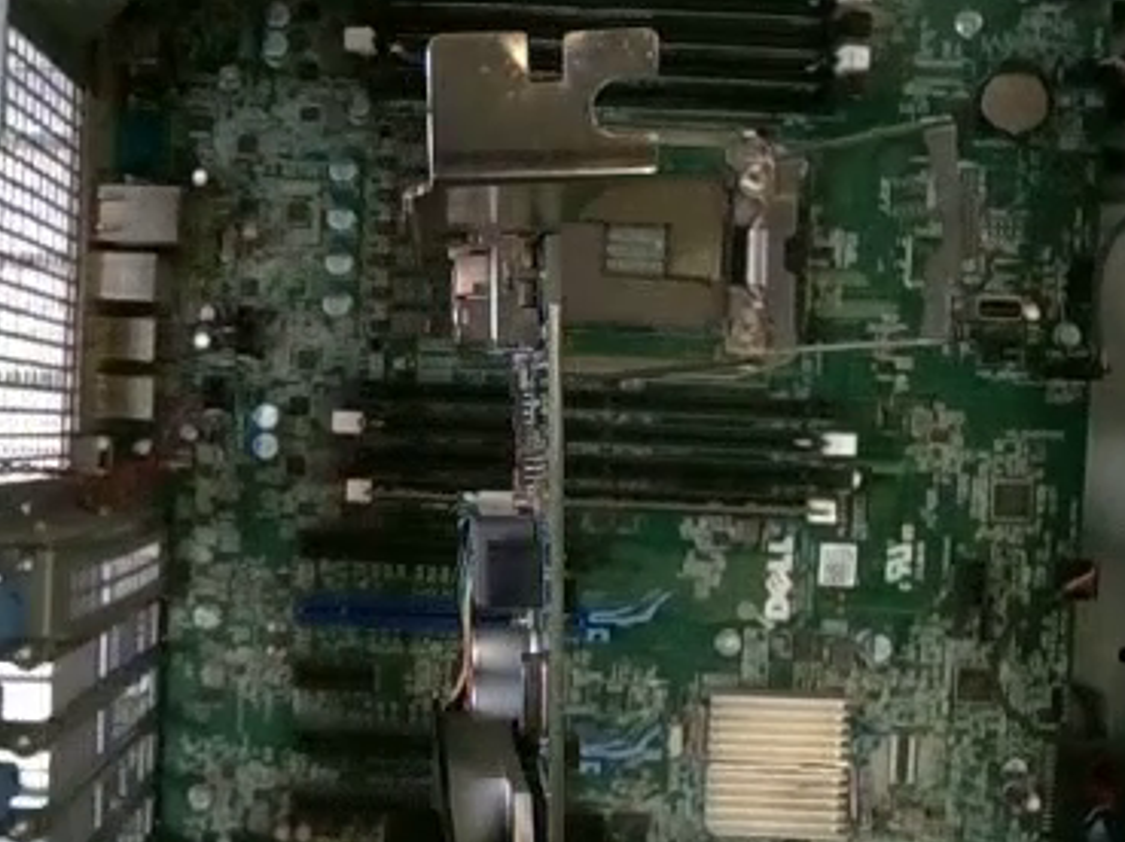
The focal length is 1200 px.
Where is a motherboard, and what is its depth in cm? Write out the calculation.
Position in the image: (751, 727)
Edge pixels: (104, 438), (1079, 464)
Size in pixels = √((1079 − 104)² + (464 − 438)²) = 975 px
True size ≈ 29.9 cm
Depth = focal length × true size / size in pixels = 1200 × 29.9 / 975 = 36.8 cm
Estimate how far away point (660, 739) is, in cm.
37.5
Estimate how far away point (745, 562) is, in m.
0.37
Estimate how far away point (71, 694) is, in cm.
29.5
